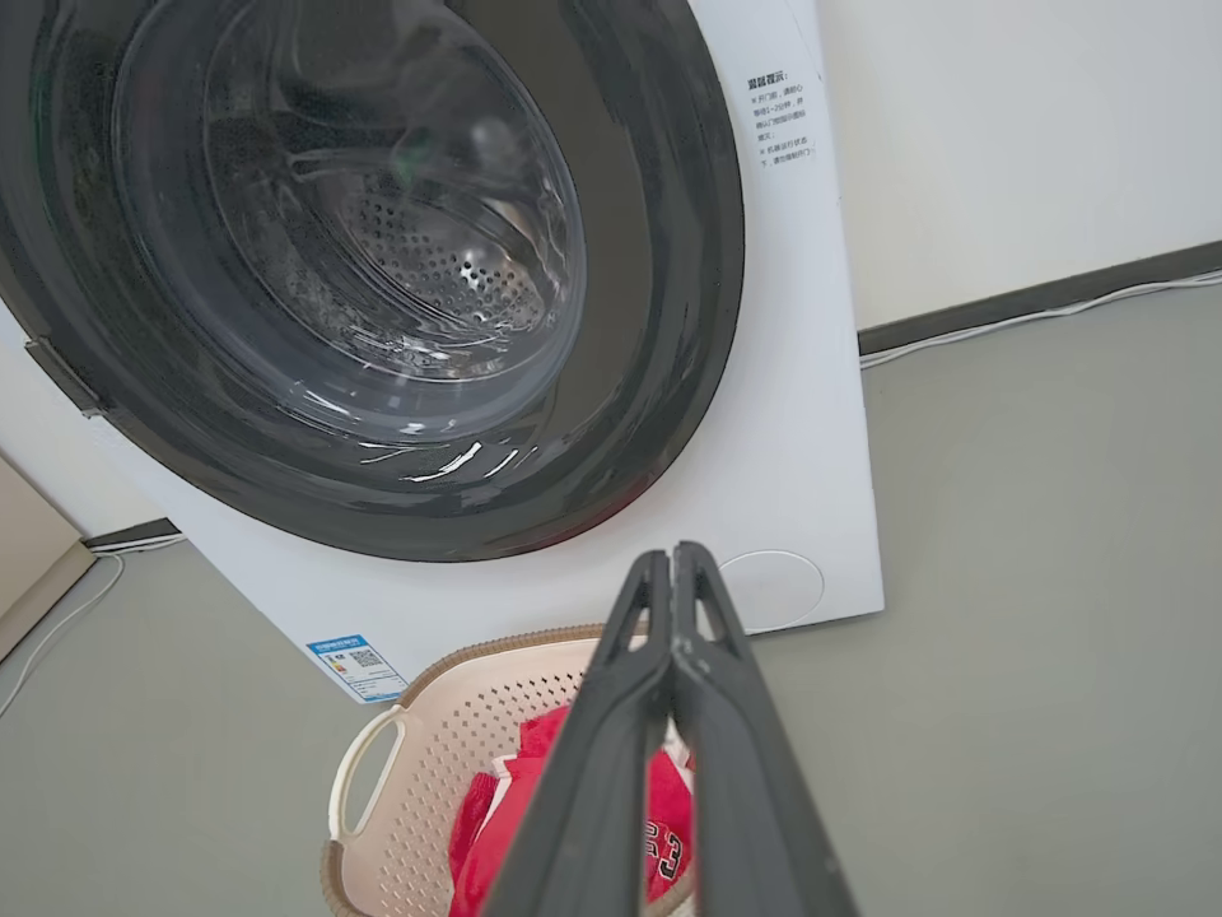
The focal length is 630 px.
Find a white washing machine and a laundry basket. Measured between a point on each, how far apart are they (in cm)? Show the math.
White washing machine: at (411, 243), depth ≈ 48.0 cm
Laundry basket: at (507, 679), depth ≈ 61.9 cm
Offset in the image plane ≈ 37.5 cm
Depth offset = 61.9 − 48.0 = 13.9 cm
Distance = √(offset in the image plane² + depth offset²) = √(37.5² + 13.9²) = 40.0 cm
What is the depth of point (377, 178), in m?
0.449
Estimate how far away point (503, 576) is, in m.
0.644
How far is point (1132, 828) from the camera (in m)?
0.465
